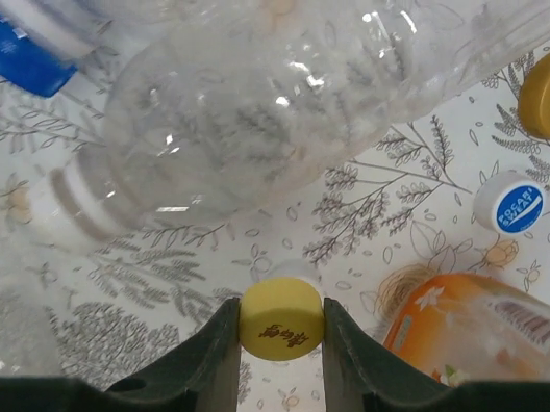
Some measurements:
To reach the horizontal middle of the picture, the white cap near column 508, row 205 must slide left.
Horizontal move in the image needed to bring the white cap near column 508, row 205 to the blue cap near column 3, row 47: left.
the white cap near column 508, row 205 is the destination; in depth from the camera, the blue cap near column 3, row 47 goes farther
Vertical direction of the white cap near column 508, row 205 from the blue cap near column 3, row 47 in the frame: down
